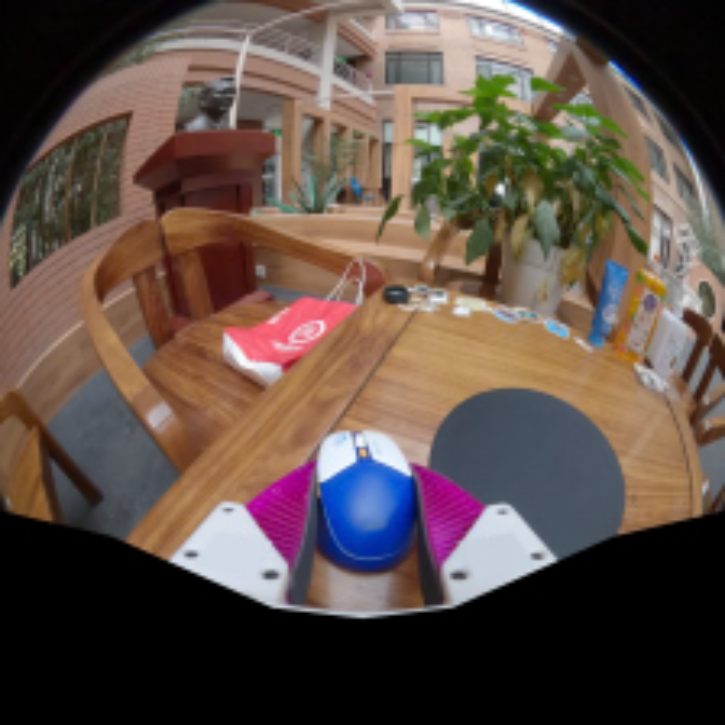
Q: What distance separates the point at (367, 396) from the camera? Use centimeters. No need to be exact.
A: Roughly 27 centimeters from the viewpoint.
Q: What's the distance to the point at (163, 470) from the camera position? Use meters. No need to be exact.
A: Roughly 0.72 meters.
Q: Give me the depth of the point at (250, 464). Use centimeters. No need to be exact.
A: 20 centimeters, roughly.
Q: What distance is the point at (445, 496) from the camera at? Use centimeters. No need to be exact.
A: Estimated at 11 centimeters.
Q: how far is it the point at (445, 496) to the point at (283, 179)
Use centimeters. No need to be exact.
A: Close to 587 centimeters.
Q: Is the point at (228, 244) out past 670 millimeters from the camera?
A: yes
